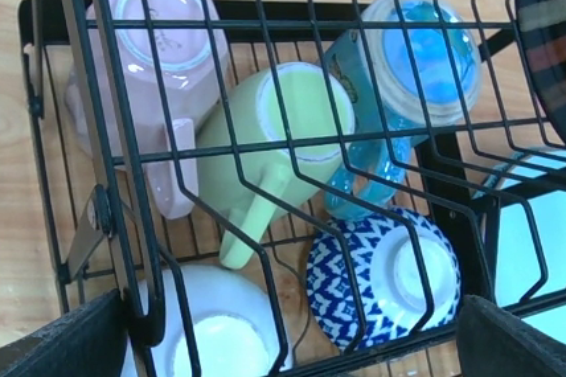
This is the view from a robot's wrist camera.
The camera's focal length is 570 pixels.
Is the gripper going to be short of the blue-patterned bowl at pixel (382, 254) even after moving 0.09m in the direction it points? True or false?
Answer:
True
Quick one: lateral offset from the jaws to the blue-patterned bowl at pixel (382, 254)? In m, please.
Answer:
Around 0.056m to the right.
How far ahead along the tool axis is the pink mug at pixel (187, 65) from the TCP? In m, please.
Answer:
0.152m or so.
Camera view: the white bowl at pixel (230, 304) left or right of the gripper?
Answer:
The white bowl at pixel (230, 304)? left.
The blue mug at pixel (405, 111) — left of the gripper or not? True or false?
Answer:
False
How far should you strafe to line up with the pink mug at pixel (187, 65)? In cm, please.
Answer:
Just about 5.1cm to the left.
